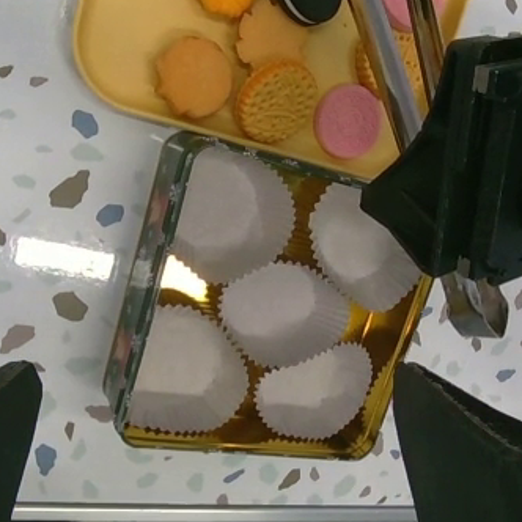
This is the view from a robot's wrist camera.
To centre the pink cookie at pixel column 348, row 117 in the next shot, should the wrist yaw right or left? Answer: Right.
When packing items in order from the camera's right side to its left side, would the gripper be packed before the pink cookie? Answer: No.
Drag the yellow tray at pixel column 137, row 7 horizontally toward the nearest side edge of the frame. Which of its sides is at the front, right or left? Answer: Left.
